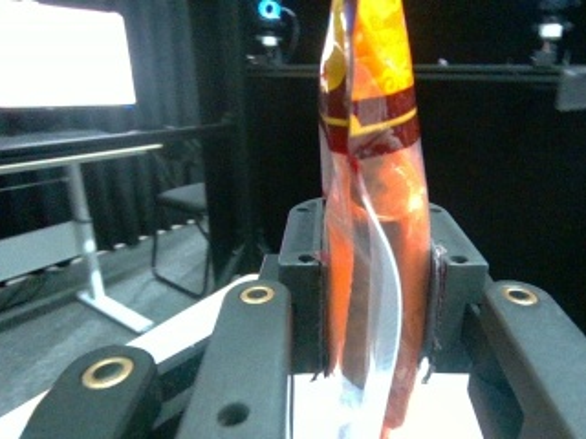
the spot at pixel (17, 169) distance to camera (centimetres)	104
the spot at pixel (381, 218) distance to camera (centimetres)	7
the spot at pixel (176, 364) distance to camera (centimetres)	7
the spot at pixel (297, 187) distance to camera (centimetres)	148
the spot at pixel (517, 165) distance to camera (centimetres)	104
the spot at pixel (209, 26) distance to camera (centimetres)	140
